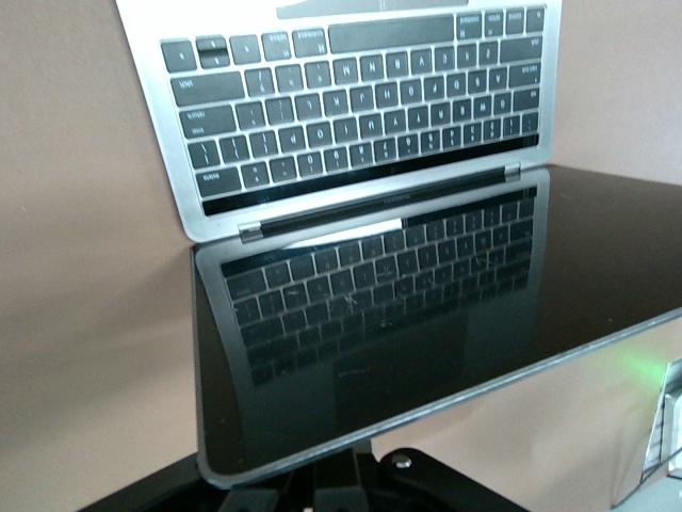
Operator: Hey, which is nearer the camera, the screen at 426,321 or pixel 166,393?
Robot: The screen at 426,321 sits closer.
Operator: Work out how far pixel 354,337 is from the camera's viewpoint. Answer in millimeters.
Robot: I'd say 155 millimeters.
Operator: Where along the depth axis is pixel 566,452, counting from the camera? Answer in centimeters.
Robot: About 54.6 centimeters.
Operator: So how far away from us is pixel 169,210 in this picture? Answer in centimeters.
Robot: 26.6 centimeters from the camera.
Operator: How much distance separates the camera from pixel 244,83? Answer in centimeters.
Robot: The camera is 25.2 centimeters from pixel 244,83.
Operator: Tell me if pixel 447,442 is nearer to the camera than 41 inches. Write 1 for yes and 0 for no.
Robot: 1
